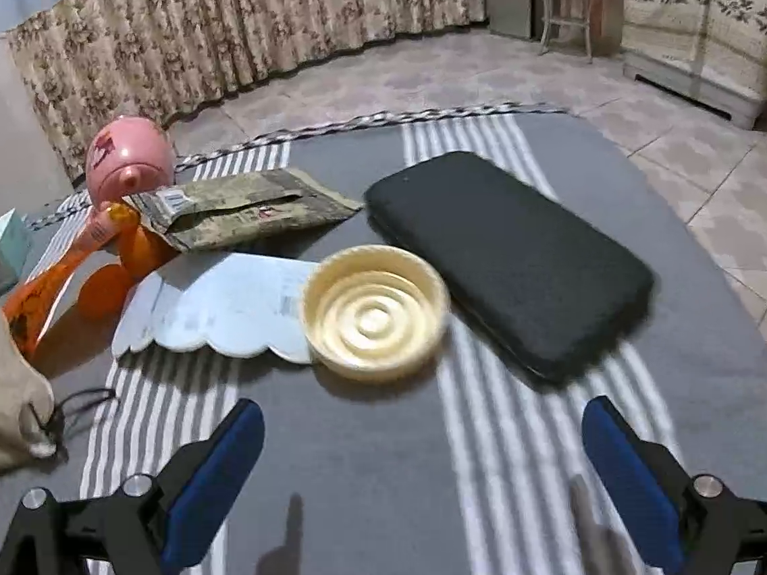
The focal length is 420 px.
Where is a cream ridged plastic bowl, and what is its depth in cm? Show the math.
Pixel: (376, 305)
Edges: (300, 313), (447, 313)
Span in pixels = 447 - 300 = 147 px
True span ~ 6.0 cm
Depth = focal length * true span / span in pixels = 420 * 6.0 / 147 = 17.1 cm
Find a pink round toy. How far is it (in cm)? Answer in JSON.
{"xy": [128, 159], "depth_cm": 22.8}
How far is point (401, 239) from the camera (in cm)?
20.8
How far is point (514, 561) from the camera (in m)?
0.109
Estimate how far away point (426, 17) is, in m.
2.272
